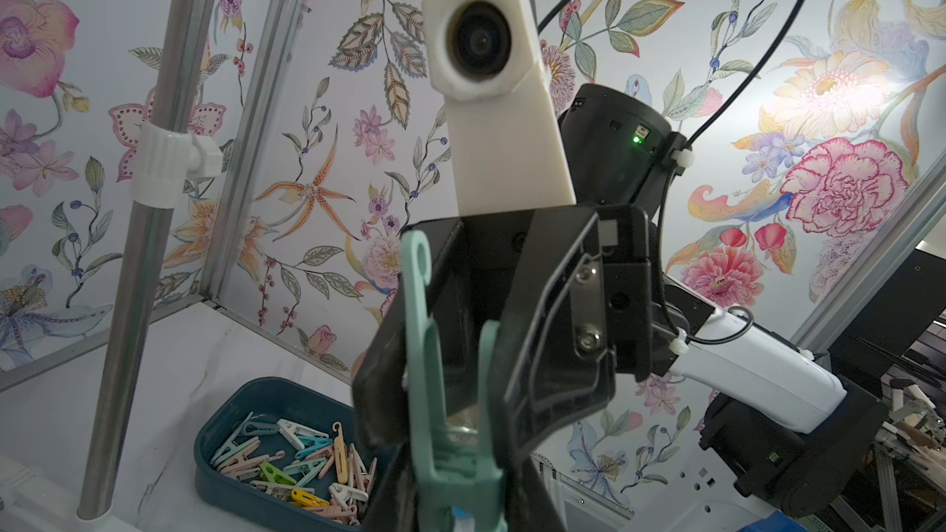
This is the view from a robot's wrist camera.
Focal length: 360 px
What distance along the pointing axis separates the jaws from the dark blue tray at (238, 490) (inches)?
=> Estimated 7.2in.
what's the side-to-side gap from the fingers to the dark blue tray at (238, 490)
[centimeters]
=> Around 25.4cm to the left.
